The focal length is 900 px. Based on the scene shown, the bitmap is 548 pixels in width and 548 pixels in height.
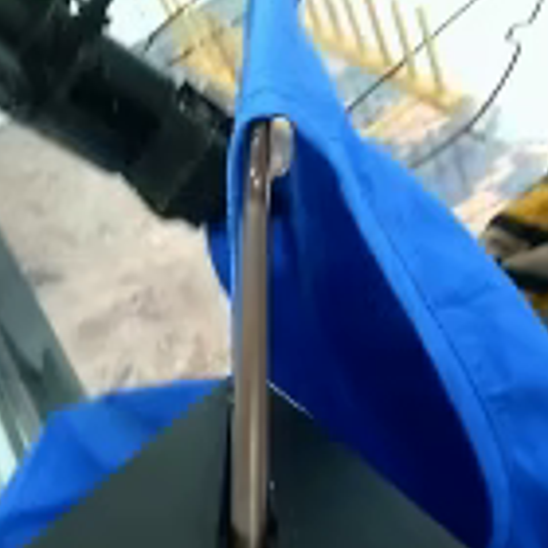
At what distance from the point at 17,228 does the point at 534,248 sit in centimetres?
51.5

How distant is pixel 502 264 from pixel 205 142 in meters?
0.272

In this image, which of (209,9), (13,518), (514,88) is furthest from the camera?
(209,9)

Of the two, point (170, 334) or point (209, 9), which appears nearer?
point (170, 334)

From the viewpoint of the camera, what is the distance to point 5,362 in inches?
29.76

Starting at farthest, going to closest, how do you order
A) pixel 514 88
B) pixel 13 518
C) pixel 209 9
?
pixel 209 9 > pixel 514 88 > pixel 13 518

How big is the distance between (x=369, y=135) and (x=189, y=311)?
24.5 cm

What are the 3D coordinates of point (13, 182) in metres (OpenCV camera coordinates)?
(-0.285, -0.101, 0.978)

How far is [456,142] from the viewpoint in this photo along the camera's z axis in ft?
2.567

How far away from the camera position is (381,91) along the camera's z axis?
872mm

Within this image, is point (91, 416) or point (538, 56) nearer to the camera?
point (91, 416)

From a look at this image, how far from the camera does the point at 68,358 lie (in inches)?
29.04

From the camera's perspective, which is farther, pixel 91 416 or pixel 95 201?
pixel 95 201

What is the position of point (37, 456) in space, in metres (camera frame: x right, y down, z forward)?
(-0.159, 0.123, 0.595)

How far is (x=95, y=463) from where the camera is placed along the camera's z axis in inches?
23.62

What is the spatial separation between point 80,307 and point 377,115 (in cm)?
32.7

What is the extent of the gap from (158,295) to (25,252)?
0.186 metres

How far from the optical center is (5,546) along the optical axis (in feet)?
1.922

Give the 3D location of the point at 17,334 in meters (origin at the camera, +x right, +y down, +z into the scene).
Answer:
(-0.225, 0.053, 0.780)

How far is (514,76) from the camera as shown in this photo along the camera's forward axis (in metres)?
0.821

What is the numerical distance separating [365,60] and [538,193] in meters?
0.309

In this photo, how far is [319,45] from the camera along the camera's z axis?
3.178 ft

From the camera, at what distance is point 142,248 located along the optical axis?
81.6 centimetres
